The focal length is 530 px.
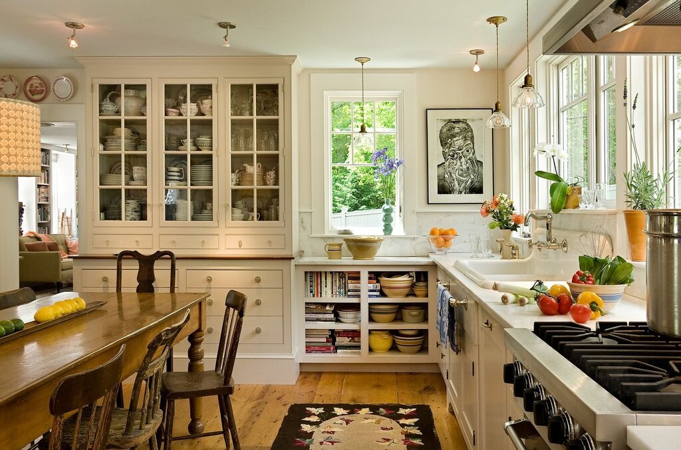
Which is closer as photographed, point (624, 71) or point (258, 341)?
point (624, 71)

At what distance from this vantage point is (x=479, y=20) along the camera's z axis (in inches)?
136

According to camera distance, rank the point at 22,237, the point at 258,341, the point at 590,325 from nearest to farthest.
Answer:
the point at 590,325 → the point at 258,341 → the point at 22,237

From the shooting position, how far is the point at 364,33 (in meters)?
3.76

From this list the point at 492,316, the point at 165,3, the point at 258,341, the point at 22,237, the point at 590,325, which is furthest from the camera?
the point at 22,237

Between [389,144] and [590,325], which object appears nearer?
[590,325]

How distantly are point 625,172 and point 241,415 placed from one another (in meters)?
2.71

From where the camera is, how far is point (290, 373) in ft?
13.8

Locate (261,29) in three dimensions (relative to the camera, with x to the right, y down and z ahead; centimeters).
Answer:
(-55, -135, 367)

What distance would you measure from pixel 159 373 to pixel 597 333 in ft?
5.27

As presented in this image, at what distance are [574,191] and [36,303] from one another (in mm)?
2911

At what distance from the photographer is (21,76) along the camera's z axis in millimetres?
4652

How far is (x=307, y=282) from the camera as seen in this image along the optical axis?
445 centimetres

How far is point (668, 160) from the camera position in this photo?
89.9 inches

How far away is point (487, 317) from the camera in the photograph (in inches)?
90.2

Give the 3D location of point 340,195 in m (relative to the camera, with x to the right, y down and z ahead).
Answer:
(0.00, -0.27, 4.85)

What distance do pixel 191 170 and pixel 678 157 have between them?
342 centimetres

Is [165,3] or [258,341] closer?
[165,3]

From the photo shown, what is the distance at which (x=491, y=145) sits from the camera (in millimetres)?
4711

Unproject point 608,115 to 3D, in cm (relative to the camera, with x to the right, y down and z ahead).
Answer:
(142, -58, 281)

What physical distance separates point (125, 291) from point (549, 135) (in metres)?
3.46

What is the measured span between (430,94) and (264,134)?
1.54 metres

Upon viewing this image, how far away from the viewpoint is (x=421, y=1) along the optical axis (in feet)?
10.3
